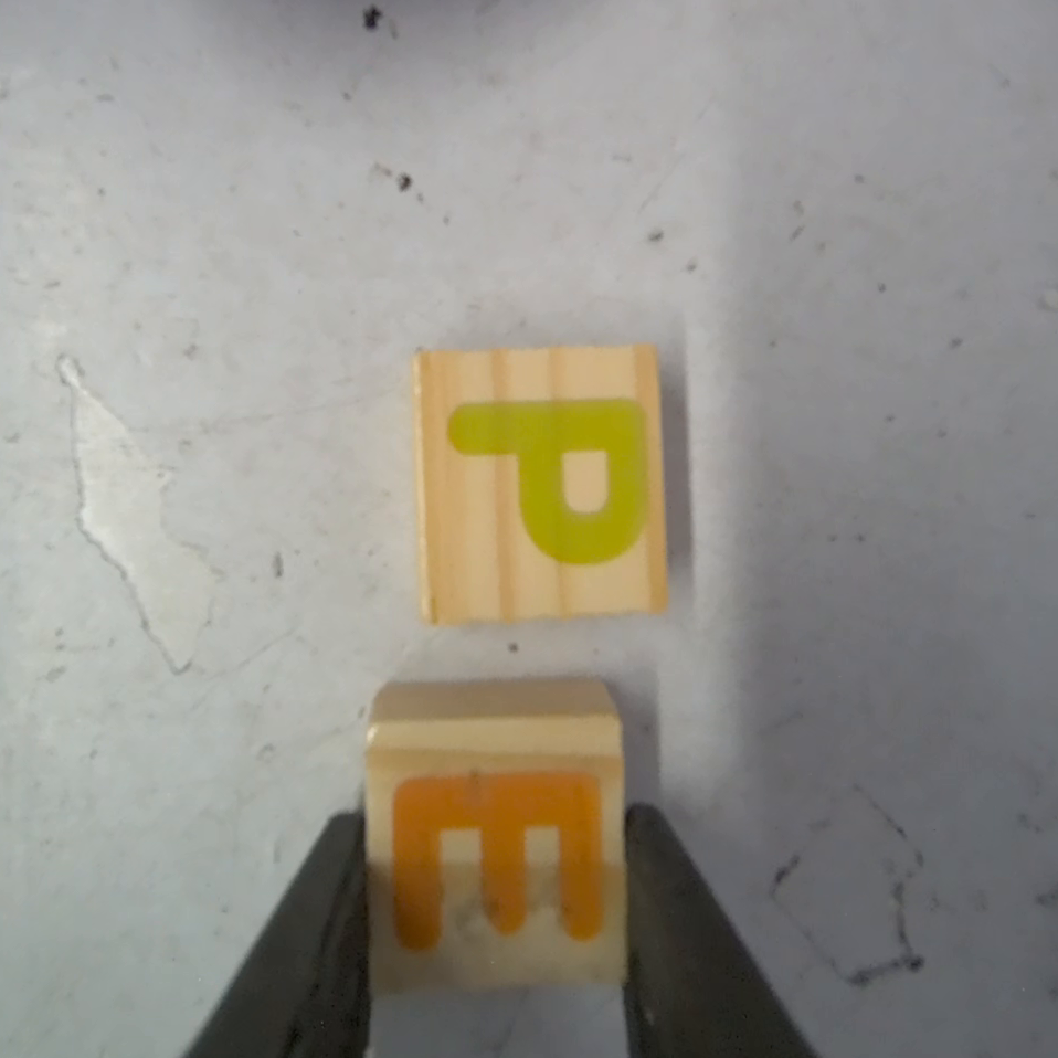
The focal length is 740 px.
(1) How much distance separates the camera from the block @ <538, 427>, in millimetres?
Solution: Approximately 87 millimetres.
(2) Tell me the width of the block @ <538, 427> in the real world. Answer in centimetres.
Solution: Approximately 2.9 centimetres.
